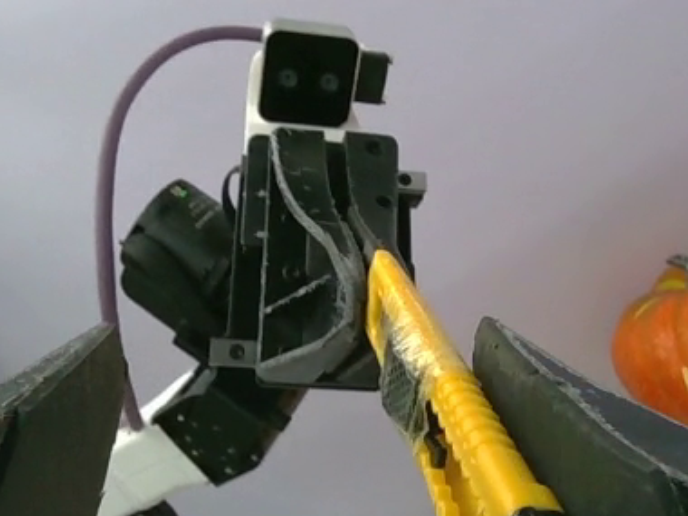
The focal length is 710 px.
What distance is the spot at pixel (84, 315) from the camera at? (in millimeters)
About 775 millimeters from the camera.
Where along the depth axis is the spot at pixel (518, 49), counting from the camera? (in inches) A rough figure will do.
Maybe 30 inches.
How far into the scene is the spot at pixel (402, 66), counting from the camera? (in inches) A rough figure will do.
I'd estimate 30 inches.
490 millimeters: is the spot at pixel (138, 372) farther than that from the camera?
yes
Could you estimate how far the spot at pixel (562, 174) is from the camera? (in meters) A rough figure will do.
Maybe 0.80 meters.
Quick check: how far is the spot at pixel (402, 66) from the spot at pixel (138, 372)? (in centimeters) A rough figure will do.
Roughly 44 centimeters in a straight line.
